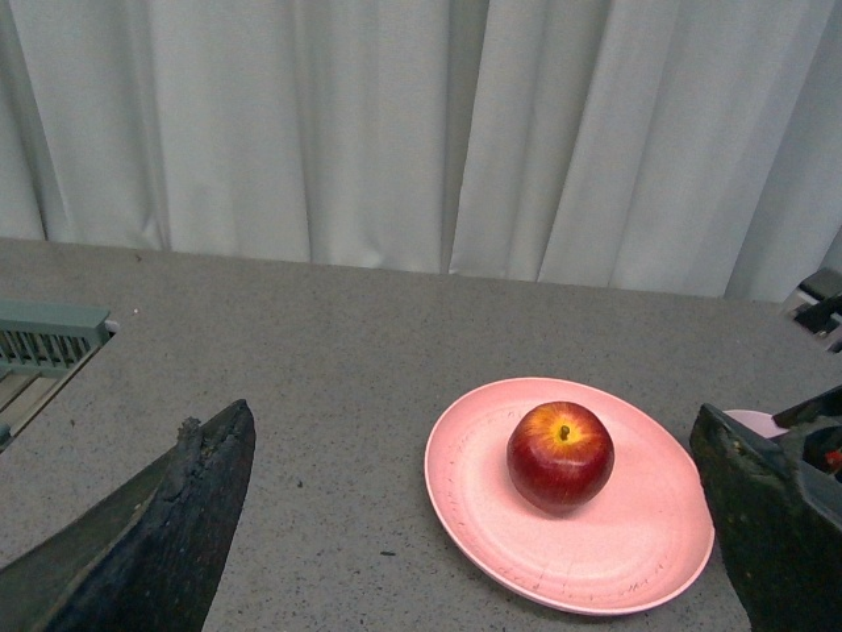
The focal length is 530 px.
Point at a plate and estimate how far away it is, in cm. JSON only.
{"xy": [633, 547], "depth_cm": 39.0}
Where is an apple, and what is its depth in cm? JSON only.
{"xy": [559, 450], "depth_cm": 38.2}
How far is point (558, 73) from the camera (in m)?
0.606
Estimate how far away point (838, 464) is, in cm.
33.5
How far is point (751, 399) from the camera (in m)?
0.554
